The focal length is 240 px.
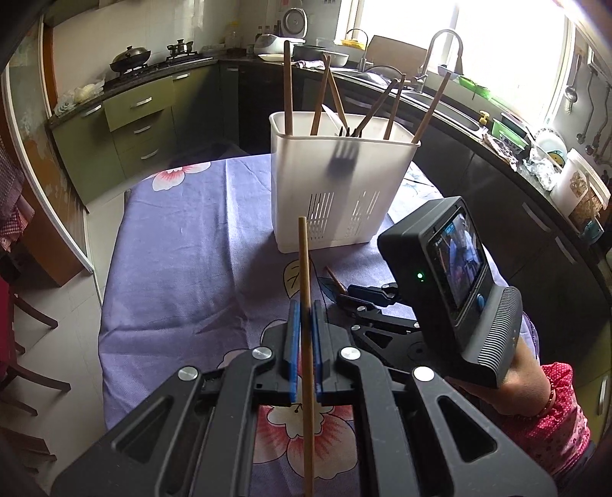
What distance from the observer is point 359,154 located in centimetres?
19.3

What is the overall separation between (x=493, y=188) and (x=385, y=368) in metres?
0.831

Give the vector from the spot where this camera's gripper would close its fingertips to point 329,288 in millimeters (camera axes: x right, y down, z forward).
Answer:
(30, 9, 141)

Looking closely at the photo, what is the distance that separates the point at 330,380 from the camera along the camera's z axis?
72 millimetres

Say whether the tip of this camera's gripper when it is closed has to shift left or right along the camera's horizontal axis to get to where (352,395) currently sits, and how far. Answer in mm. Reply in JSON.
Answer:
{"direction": "right", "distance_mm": 17}

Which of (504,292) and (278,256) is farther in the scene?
(278,256)

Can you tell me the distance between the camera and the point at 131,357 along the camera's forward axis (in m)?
0.186

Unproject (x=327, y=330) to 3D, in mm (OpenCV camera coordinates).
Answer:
(10, 34, 96)

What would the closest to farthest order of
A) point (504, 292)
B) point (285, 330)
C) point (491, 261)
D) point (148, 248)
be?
point (285, 330), point (504, 292), point (148, 248), point (491, 261)

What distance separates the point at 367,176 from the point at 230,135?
1.782 metres

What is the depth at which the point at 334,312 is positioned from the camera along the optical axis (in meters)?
0.252

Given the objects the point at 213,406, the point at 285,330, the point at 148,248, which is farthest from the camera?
the point at 148,248

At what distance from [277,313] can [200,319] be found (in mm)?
85

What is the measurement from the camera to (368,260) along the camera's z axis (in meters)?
0.302

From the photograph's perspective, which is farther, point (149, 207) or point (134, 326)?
point (149, 207)

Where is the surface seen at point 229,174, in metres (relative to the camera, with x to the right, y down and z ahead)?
(-0.132, -0.135, 0.388)

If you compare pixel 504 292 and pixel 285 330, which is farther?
pixel 504 292

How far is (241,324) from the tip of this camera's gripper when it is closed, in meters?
0.129

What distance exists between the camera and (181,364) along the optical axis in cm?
19.6

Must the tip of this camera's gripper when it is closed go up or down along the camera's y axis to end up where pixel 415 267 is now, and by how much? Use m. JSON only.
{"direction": "up", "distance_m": 0.026}

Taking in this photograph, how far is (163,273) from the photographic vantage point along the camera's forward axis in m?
0.257

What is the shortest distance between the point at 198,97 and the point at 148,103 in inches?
16.20

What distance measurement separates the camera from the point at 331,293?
0.877 feet

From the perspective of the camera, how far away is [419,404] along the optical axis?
0.056 meters

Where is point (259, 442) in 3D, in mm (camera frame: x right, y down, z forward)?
(-40, 176, 160)

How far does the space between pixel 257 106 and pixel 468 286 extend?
150.4 cm

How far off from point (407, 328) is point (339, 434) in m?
0.124
